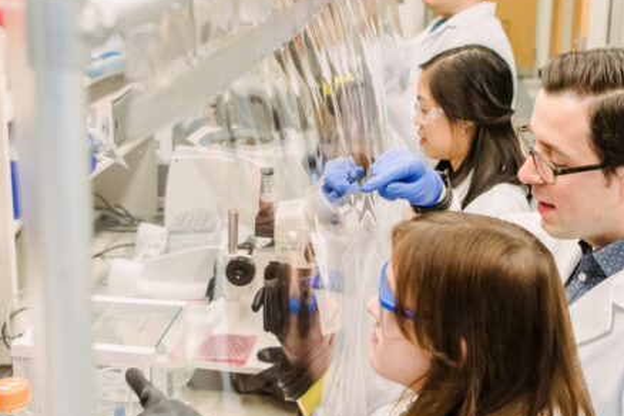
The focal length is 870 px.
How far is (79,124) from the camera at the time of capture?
0.51m

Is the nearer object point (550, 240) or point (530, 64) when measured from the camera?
point (550, 240)

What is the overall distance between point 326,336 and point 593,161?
509mm

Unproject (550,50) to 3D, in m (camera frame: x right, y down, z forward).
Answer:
(1.84, -1.21, 6.50)

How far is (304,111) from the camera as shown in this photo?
3.85ft

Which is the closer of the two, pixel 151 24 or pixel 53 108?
pixel 53 108

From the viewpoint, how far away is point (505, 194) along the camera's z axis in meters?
1.90

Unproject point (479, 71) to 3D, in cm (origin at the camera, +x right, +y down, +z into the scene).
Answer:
(38, -31, 194)

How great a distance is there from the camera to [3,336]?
80.9 inches

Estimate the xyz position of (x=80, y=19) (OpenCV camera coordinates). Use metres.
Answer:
(-0.13, -0.11, 0.49)

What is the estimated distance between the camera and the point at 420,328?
3.54ft

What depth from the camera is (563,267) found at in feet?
5.08

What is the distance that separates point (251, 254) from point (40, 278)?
2.26 ft

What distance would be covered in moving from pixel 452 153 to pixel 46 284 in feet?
5.26

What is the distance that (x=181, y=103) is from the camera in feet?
2.18

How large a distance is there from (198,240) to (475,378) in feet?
1.33

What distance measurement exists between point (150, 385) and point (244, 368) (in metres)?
0.36

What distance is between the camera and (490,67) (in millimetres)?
1962

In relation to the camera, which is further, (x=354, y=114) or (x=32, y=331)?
(x=354, y=114)

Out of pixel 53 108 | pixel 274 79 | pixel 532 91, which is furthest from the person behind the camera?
pixel 532 91

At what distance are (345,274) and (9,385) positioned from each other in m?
0.63

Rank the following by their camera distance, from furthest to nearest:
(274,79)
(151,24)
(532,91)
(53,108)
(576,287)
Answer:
1. (532,91)
2. (576,287)
3. (274,79)
4. (151,24)
5. (53,108)

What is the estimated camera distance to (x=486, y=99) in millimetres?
1966
